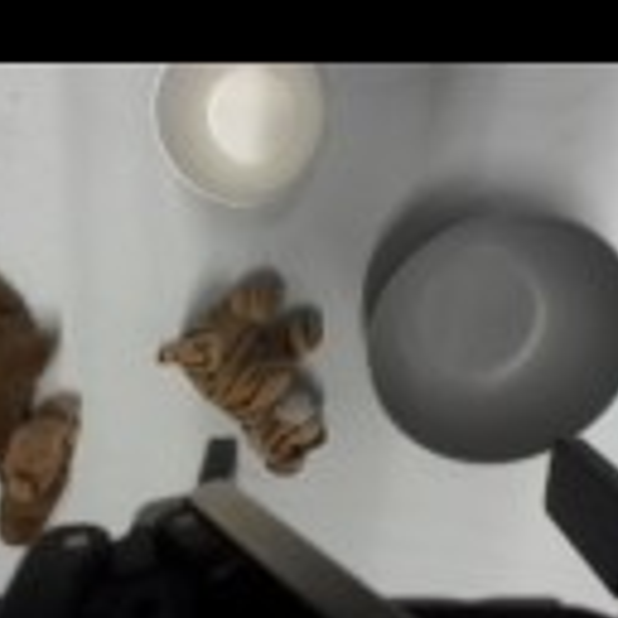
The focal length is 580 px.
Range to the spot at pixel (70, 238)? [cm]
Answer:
42.2 cm.
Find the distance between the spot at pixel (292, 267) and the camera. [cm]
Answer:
43.3 cm.
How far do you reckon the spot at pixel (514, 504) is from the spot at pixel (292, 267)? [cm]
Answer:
27.7 cm.
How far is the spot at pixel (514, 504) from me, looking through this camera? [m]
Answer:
0.491 m.
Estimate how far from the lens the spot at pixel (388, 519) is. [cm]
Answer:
49.1 cm.
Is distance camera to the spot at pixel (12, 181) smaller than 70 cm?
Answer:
Yep.
